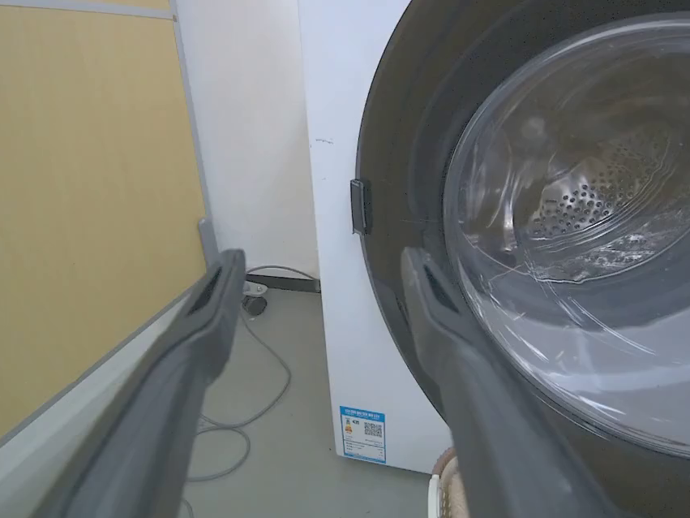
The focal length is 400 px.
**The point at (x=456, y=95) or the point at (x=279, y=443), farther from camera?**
the point at (x=279, y=443)

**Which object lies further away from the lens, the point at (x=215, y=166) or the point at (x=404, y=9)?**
the point at (x=215, y=166)

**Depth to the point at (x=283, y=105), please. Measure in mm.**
939 mm

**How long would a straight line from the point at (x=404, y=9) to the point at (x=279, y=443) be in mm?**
701 mm

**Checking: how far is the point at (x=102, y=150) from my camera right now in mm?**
776 mm

